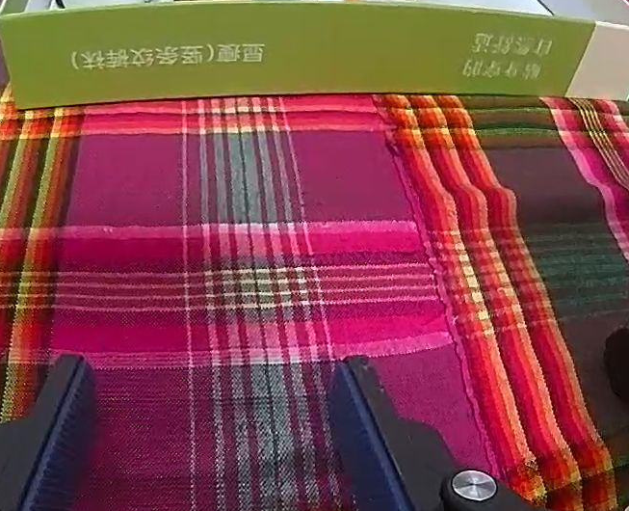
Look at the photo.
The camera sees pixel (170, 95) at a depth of 17.8 cm.
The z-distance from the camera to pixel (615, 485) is 12.1 cm.
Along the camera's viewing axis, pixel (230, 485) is 11.3 cm out.
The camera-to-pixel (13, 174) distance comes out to 15.6 cm.
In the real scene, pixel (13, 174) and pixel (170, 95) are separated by 5.5 cm, point to point.
